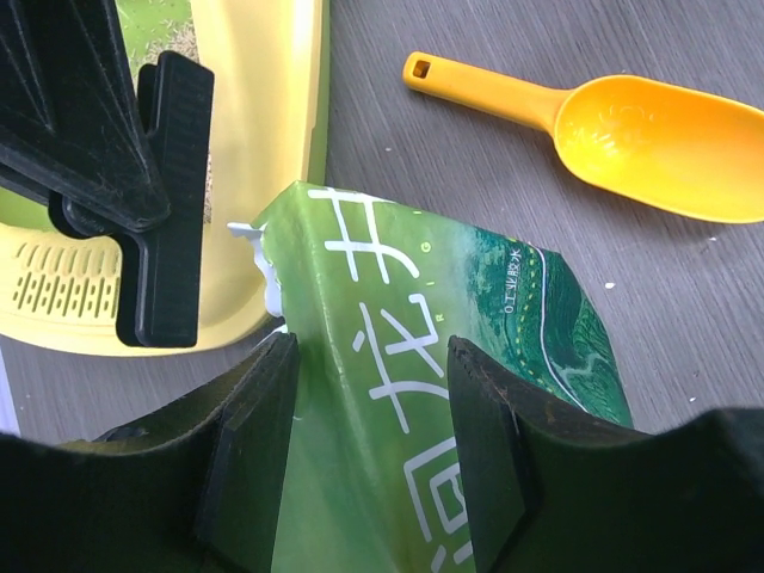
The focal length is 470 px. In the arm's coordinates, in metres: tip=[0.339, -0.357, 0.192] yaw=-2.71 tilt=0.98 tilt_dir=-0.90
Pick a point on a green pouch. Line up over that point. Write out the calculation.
Green pouch: pixel (377, 279)
Where the gripper would land: (372, 346)
Gap right in the picture: about -0.001 m
Gap up in the picture: about 0.021 m
Picture right, in the arm's axes = (cos(yaw), sin(yaw)) = (cos(-2.71), sin(-2.71)) = (-0.908, -0.418)
Picture up, in the arm's axes = (-sin(yaw), cos(yaw)) = (0.418, -0.908)
Move = gap right * picture right + gap up * picture up = -0.001 * (-0.908, -0.418) + 0.021 * (0.418, -0.908) = (0.010, -0.019) m
Target = tip + move = (0.339, -0.357) + (0.010, -0.019) = (0.349, -0.376) m
Length of the move = sqrt(0.010^2 + (-0.019)^2) = 0.021 m
Lined up before the move (within 0.02 m)? 0.021 >= 0.02, so no
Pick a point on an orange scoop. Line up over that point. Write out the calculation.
Orange scoop: pixel (681, 149)
Where the gripper would land: (372, 346)
Gap right in the picture: about 0.124 m
Gap up in the picture: about 0.100 m
Picture right, in the arm's axes = (cos(yaw), sin(yaw)) = (cos(-2.71), sin(-2.71)) = (-0.908, -0.418)
Picture up, in the arm's axes = (-sin(yaw), cos(yaw)) = (0.418, -0.908)
Move = gap right * picture right + gap up * picture up = 0.124 * (-0.908, -0.418) + 0.100 * (0.418, -0.908) = (-0.071, -0.143) m
Target = tip + move = (0.339, -0.357) + (-0.071, -0.143) = (0.268, -0.500) m
Length of the move = sqrt((-0.071)^2 + (-0.143)^2) = 0.160 m
Lined up before the move (within 0.02 m)? 0.160 >= 0.02, so no
